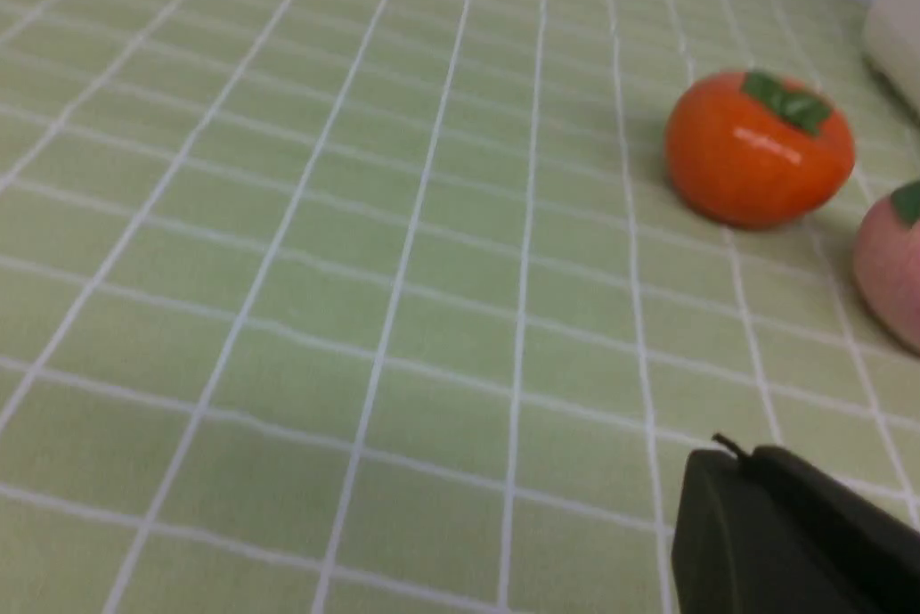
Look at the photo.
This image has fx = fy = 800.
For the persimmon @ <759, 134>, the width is 8 cm.
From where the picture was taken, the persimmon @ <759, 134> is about 34 cm away.
